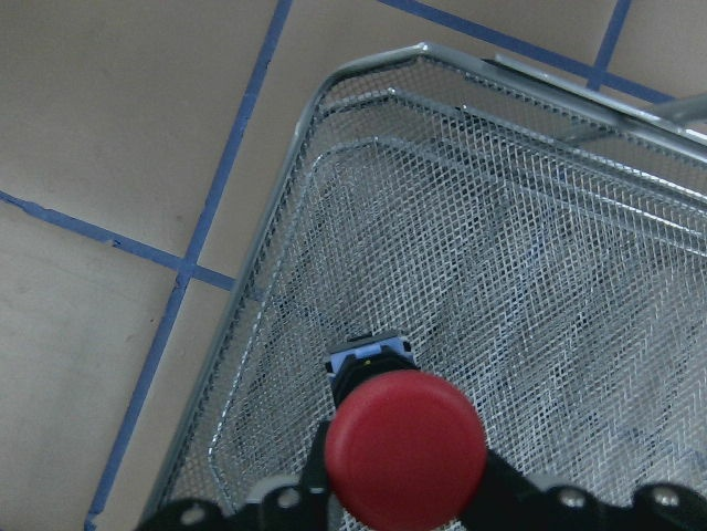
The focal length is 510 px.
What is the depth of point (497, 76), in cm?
18.9
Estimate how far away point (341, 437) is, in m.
0.128
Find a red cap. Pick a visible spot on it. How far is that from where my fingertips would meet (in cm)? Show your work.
Where the fingertips would meet: pixel (393, 450), depth ≈ 16.0 cm
Red cap: pixel (405, 441), depth ≈ 12.8 cm
Ahead = object depth − fingertip depth = 12.8 − 16.0 = -3.2 cm
Right of the fingertips ≈ 0.1 cm
Down from the fingertips ≈ -1.4 cm
Straight-line distance = √(ahead² + right² + down²) = √((-3.2)² + 0.1² + (-1.4)²) = 3.5 cm
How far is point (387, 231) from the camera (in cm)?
36.0
